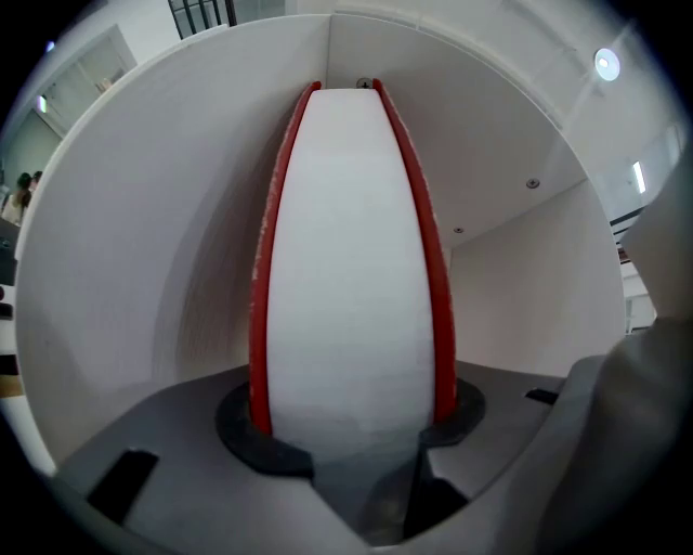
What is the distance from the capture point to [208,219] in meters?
0.064

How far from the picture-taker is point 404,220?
74mm

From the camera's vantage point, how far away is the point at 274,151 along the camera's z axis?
87 mm

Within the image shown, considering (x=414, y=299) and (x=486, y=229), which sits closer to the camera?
(x=414, y=299)

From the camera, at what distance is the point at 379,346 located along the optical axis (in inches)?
2.41

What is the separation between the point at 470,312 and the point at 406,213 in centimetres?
19.7

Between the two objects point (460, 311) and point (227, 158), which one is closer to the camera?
point (227, 158)

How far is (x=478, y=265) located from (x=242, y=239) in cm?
28.0

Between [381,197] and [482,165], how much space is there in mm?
137

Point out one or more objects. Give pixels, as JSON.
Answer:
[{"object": "book", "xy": [352, 271]}]

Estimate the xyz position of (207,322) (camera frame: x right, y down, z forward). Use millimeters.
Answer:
(-92, 31, 86)

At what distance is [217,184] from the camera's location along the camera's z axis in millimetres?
60

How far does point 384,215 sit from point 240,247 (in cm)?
9.5

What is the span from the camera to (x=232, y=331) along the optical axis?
11.7 cm

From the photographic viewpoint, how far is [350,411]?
2.13 inches

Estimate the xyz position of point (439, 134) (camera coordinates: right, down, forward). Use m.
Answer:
(0.081, -0.125, 0.107)

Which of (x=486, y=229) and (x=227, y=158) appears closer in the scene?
(x=227, y=158)

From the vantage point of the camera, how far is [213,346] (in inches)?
3.78
